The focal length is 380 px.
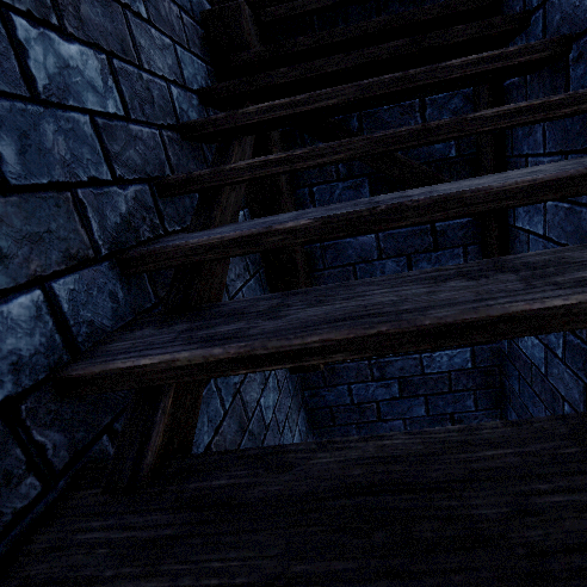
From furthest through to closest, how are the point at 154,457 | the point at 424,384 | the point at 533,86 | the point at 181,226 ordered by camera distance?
the point at 424,384, the point at 533,86, the point at 181,226, the point at 154,457

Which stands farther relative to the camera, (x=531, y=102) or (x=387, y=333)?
(x=531, y=102)

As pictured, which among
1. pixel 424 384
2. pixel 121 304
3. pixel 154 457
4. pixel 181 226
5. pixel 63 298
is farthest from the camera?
pixel 424 384

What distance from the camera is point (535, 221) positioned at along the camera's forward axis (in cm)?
178

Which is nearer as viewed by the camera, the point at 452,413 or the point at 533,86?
the point at 533,86

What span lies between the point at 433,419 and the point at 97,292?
267 centimetres

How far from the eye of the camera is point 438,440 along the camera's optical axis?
0.68m

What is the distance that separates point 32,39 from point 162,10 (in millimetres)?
921

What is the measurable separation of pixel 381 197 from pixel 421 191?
5.0 inches

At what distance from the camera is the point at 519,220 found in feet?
6.44

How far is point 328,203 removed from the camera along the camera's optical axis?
253 cm

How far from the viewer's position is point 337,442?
2.46ft

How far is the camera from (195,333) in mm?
880

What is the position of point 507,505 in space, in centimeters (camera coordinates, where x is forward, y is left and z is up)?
(53, -32, -31)

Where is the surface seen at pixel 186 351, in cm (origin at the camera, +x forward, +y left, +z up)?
(79, 21, -12)

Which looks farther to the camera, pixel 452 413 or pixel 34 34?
pixel 452 413

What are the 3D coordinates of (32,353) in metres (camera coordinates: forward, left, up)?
(0.81, 0.51, -0.12)

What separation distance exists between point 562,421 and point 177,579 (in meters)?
0.69

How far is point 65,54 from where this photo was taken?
1057 millimetres

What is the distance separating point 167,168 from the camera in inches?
58.2

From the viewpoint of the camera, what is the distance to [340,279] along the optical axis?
268 cm

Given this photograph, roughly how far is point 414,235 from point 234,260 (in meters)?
1.24

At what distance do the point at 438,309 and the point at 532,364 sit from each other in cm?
178
